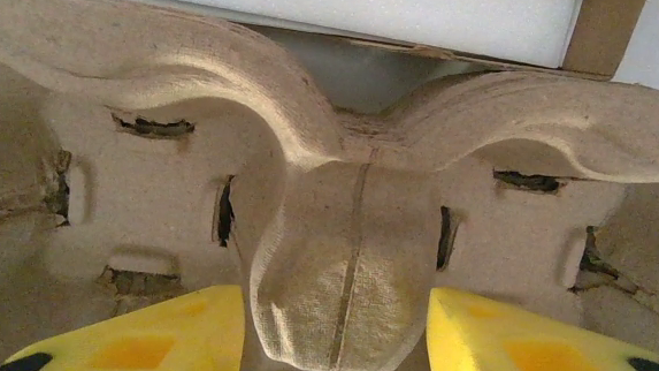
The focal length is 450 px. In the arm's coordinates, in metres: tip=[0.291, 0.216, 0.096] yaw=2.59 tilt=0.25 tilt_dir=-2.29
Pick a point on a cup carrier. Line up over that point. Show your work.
Cup carrier: pixel (332, 250)
Going straight down, the gripper lands at: (336, 308)
Offset right in the image ≈ -0.001 m
Offset up in the image ≈ 0.013 m
Image right, in the arm's axes = (cos(yaw), sin(yaw)) = (cos(2.59), sin(2.59)) = (-0.852, 0.524)
Image up, in the arm's axes = (-sin(yaw), cos(yaw)) = (-0.524, -0.852)
Move = offset right * image right + offset up * image up = -0.001 * (-0.852, 0.524) + 0.013 * (-0.524, -0.852) = (-0.006, -0.012) m
New position = tip + move = (0.291, 0.216) + (-0.006, -0.012) = (0.285, 0.204) m
Distance to move = sqrt((-0.006)^2 + (-0.012)^2) = 0.013 m
Already lined up (within 0.02 m)? 0.013 < 0.02, so yes
